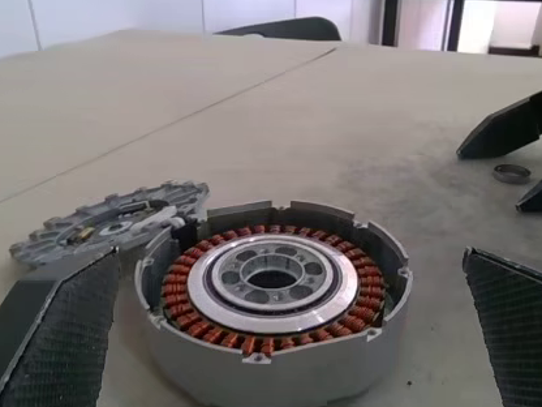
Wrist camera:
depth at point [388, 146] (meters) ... 0.339
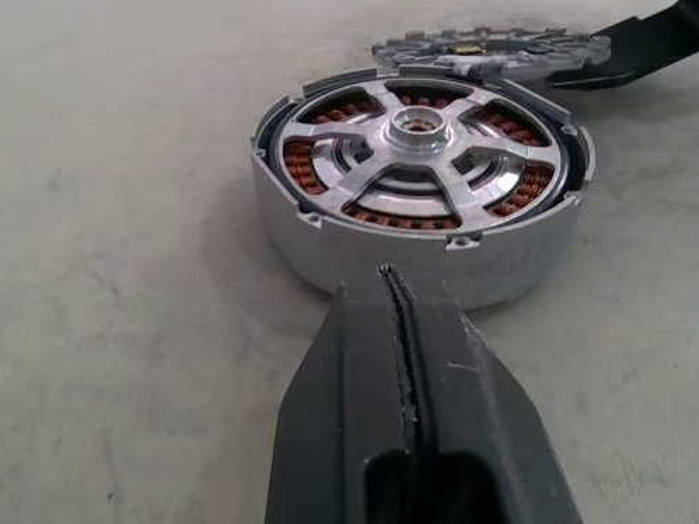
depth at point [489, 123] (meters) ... 0.158
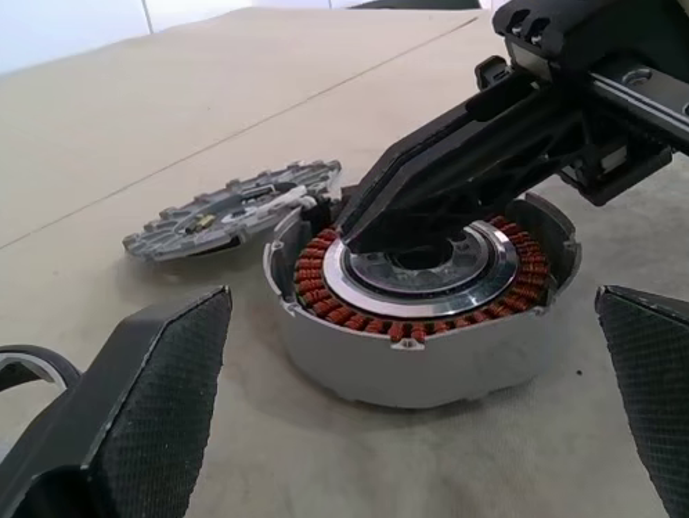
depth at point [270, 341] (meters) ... 0.172
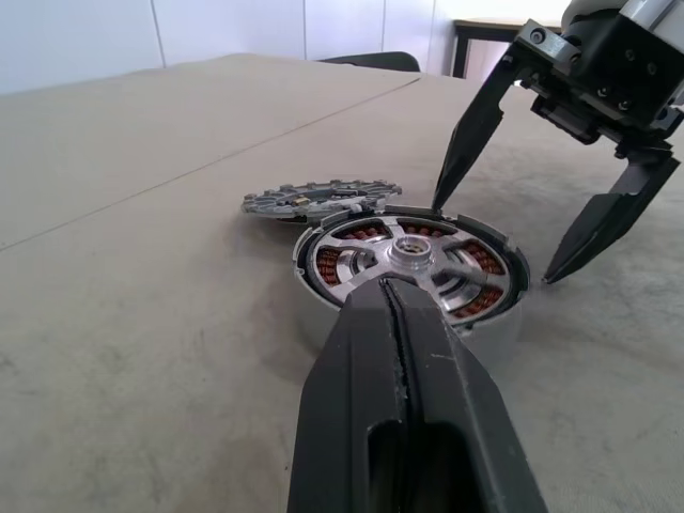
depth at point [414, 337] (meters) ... 0.069
